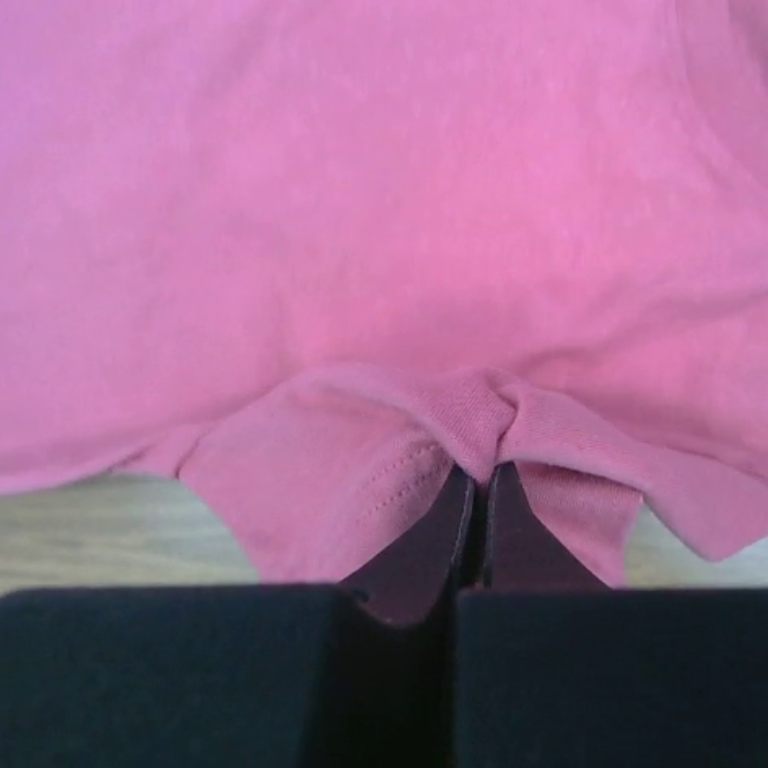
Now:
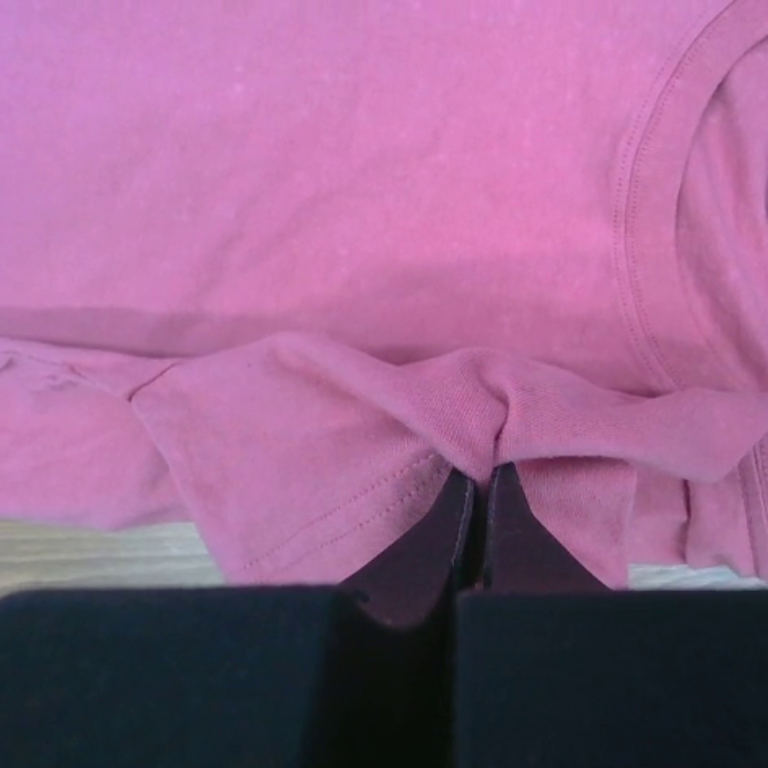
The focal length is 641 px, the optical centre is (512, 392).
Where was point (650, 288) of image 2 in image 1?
[700, 54]
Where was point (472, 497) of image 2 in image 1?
on the gripper
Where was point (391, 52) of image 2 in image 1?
out of view
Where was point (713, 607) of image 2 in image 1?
on the gripper
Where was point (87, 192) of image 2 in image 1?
out of view
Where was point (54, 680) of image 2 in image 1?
on the gripper
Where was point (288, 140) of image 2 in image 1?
out of view
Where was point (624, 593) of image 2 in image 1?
on the gripper
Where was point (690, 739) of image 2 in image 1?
on the gripper
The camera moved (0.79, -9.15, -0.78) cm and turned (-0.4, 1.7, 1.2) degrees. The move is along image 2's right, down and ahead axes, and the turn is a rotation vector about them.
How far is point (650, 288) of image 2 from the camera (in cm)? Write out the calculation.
In image 1: (700, 54)
Lens distortion: small
Without the rotation = (700, 54) rotated by (0.4, -1.7, -1.2) degrees = (673, 47)
Shift in y = 47 − 288 = -241 px
Pixels from centre = 47 − 392 = -345 px
Depth = (focal length × move down − pixels from centre × move ahead) ÷ shift = (641 × (-9.15) − (-345) × (-0.78)) ÷ (-241) = (-5865.15 − 269.1) ÷ (-241) = -6134.25 ÷ (-241) = 25.5 cm
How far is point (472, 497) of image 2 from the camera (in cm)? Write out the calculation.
In image 1: it moves with the camera, so can't triangulate
Estimated depth ≈ 12.0 cm
